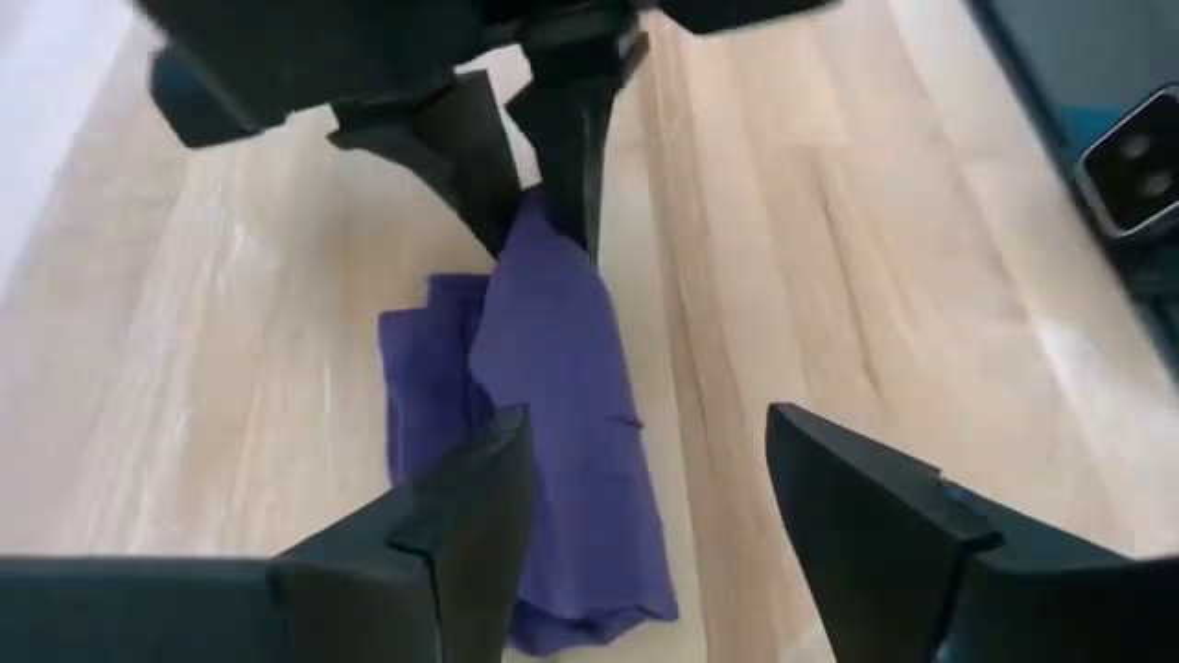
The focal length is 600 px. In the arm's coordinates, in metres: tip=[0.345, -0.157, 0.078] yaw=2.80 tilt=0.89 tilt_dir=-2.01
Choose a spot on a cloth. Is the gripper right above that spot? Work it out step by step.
Cloth: pixel (599, 592)
Going straight down, the gripper lands at: (596, 542)
Offset right in the image ≈ -0.003 m
Offset up in the image ≈ -0.018 m
Image right, in the arm's axes = (cos(yaw), sin(yaw)) = (cos(2.80), sin(2.80)) = (-0.942, 0.335)
Image up, in the arm's axes = (-sin(yaw), cos(yaw)) = (-0.335, -0.942)
Move = offset right × image right + offset up × image up = -0.003 × (-0.942, 0.335) + (-0.018) × (-0.335, -0.942) = (0.009, 0.016) m
Goal = tip + move = (0.345, -0.157) + (0.009, 0.016) = (0.354, -0.141) m
Length of the move = √(0.009² + 0.016²) = 0.018 m
Lined up (within 0.02 m)? 0.018 < 0.02, so yes
